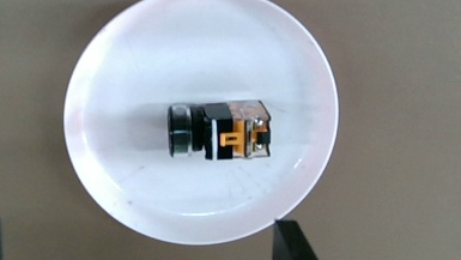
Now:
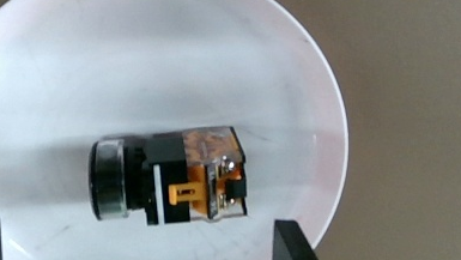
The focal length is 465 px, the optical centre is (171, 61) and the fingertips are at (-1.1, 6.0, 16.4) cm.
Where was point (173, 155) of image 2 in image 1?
[223, 114]
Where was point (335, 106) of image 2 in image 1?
[330, 89]
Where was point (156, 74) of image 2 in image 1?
[211, 63]
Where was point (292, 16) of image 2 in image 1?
[304, 27]
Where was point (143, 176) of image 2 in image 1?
[204, 126]
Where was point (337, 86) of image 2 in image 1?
[332, 76]
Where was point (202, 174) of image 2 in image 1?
[242, 127]
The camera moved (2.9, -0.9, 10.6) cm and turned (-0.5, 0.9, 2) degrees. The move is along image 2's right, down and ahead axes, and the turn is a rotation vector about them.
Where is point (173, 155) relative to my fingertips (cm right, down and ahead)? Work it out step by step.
Match in image 1: (223, 114)
Lens distortion: small
Corrected for the turn = (223, 114) rotated by (0.5, -0.9, -2) degrees = (217, 108)
Shift in y = 108 - 155 = -47 px
Pixels from centre = 108 - 61 = 47 px
Depth = (focal length * move down - pixels from centre * move ahead) / shift = (465 * (-0.9) - 47 * 10.6) / (-47) = (-418.5 - 498.2) / (-47) = -916.7 / (-47) = 19.5 cm
Right of the camera = (x - centre x) * depth / focal length = (173 - 171) * 19.5 / 465 = 0.1 cm
Down from the camera = (y - centre y) * depth / focal length = (155 - 61) * 19.5 / 465 = 3.9 cm
Offset = (right, down, depth) - fingertips = (0.1, 3.9, 19.5) - (-1.1, 6.0, 16.4) = (1.2, -2.1, 3.1) cm
Is that point where the fingertips would close? no
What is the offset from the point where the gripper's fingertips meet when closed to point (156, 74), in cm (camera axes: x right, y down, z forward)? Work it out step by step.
Match in image 1: (211, 63)
Lens distortion: small
Corrected for the turn = (211, 63) rotated by (0.5, -0.9, -2) degrees = (204, 58)
Shift in x = 204 - 156 = 48 px
Pixels from centre = 204 - 171 = 33 px
Depth = (focal length * move right - pixels from centre * move ahead) / shift = (465 * 2.9 - 33 * 10.6) / 48 = (1348.5 - 349.8) / 48 = 998.7 / 48 = 20.8 cm
Right of the camera = (x - centre x) * depth / focal length = (156 - 171) * 20.8 / 465 = -0.7 cm
Down from the camera = (y - centre y) * depth / focal length = (74 - 61) * 20.8 / 465 = 0.6 cm
Offset = (right, down, depth) - fingertips = (-0.7, 0.6, 20.8) - (-1.1, 6.0, 16.4) = (0.4, -5.4, 4.4) cm
Is that point where the fingertips would close? no
